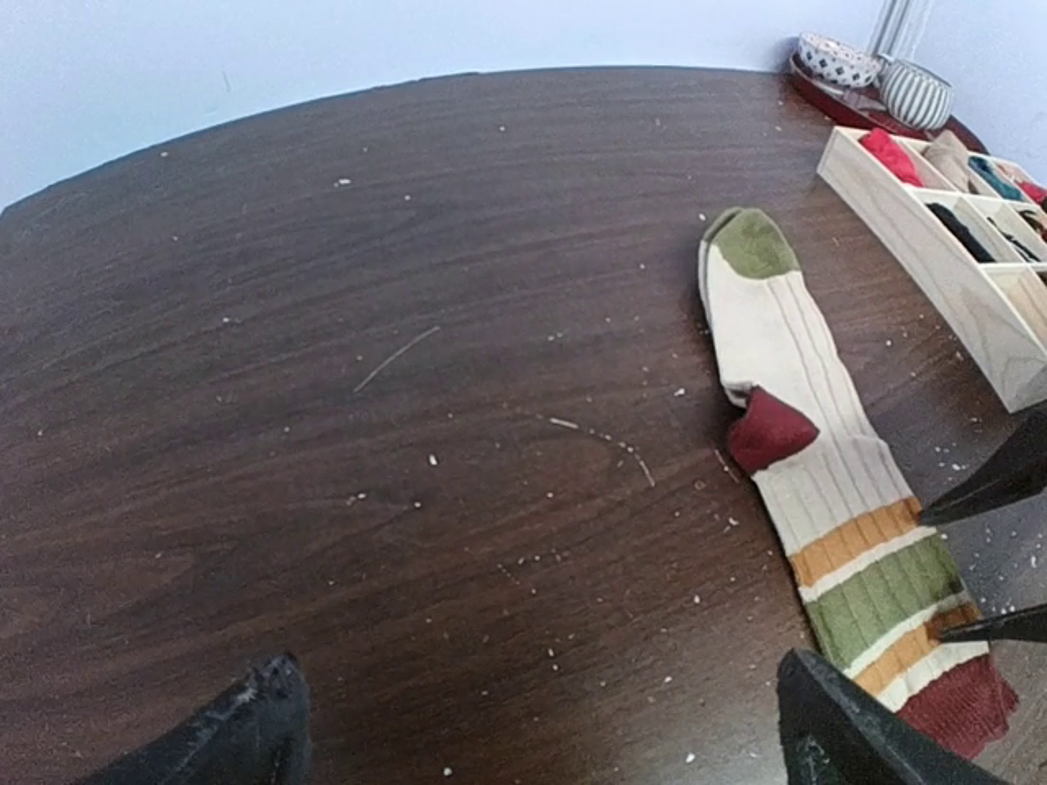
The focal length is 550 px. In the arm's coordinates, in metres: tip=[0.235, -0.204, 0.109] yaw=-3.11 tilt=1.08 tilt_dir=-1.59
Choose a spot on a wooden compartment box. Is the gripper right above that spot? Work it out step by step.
Wooden compartment box: at (916, 246)
Going straight down, the gripper lands at: (521, 725)
Gap right in the picture ≈ 0.284 m
Gap up in the picture ≈ 0.284 m
Picture right, in the arm's axes = (cos(yaw), sin(yaw)) = (cos(-3.11), sin(-3.11)) = (-1.000, -0.032)
Picture up, in the arm's axes = (-sin(yaw), cos(yaw)) = (0.032, -1.000)
Move = gap right × picture right + gap up × picture up = 0.284 × (-1.000, -0.032) + 0.284 × (0.032, -1.000) = (-0.275, -0.293) m
Goal = tip + move = (0.235, -0.204) + (-0.275, -0.293) = (-0.040, -0.497) m
Distance to move = √((-0.275)² + (-0.293)²) = 0.402 m
Lined up (within 0.02 m)? 0.402 ≥ 0.02, so no
